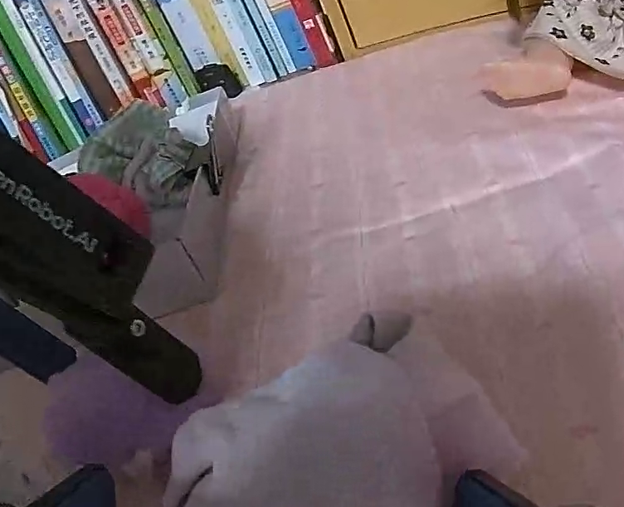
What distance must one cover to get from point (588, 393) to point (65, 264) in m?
0.154

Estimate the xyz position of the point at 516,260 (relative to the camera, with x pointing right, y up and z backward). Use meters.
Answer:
(0.080, -0.001, -0.235)

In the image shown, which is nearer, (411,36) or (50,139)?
(411,36)

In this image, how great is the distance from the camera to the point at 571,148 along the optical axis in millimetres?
281

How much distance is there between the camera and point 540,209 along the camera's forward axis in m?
0.254

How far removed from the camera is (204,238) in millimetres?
298

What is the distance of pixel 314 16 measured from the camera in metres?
0.489

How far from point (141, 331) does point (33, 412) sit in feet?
0.454

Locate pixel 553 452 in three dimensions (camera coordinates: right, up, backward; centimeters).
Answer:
(7.1, -5.6, -16.4)

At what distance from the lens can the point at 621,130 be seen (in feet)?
0.914

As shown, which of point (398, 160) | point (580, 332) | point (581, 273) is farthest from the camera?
point (398, 160)

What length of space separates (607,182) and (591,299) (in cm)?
7.4

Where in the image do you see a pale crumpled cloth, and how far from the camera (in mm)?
(304, 460), 125 mm

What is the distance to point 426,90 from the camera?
1.287 feet

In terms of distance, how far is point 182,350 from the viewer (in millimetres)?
179

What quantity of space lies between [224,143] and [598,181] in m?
0.231

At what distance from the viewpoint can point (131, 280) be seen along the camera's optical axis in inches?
5.60

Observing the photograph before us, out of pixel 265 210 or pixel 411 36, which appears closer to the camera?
pixel 265 210
